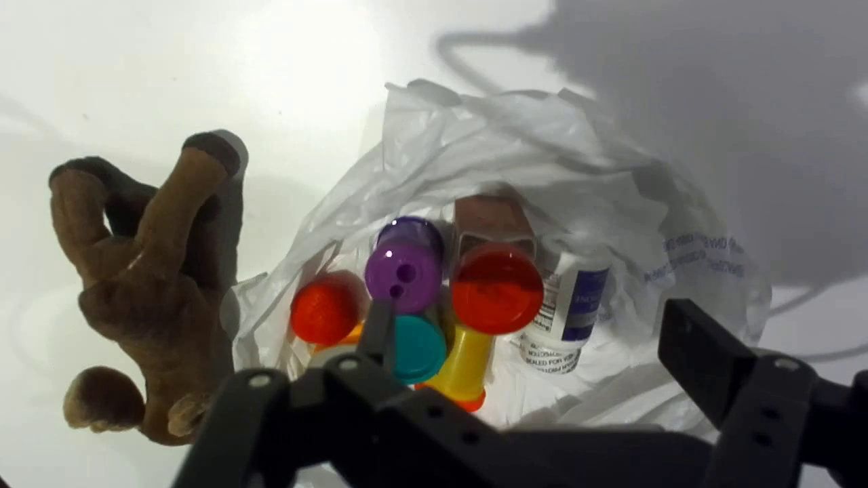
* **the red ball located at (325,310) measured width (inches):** 1.8
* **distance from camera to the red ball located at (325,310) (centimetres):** 31.7
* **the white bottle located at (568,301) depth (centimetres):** 30.1
